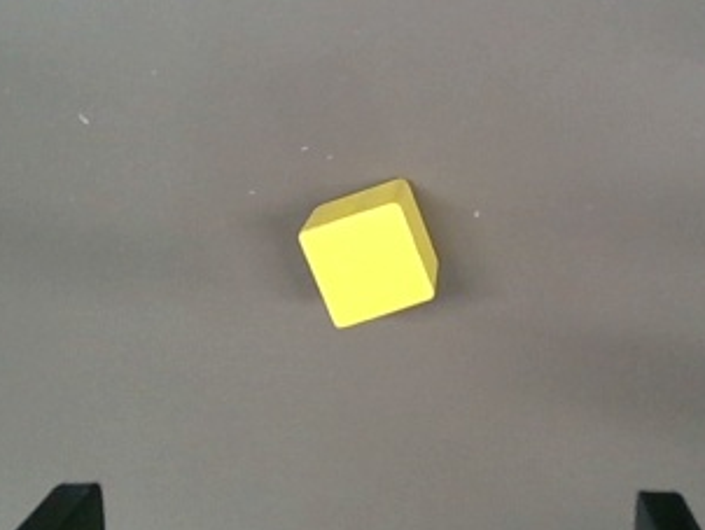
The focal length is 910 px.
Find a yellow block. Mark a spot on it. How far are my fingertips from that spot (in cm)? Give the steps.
Where the fingertips would meet: at (378, 512), depth ≈ 16.4 cm
Yellow block: at (367, 243), depth ≈ 40.1 cm
Forward = object depth − fingertip depth = 40.1 − 16.4 = 23.7 cm
Right of the fingertips ≈ -2.0 cm
Down from the fingertips ≈ -3.3 cm
Distance = √(forward² + right² + down²) = √(23.7² + (-2.0)² + (-3.3)²) = 24.0 cm
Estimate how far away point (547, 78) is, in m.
0.433
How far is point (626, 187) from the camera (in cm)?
44.5
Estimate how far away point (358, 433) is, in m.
0.482
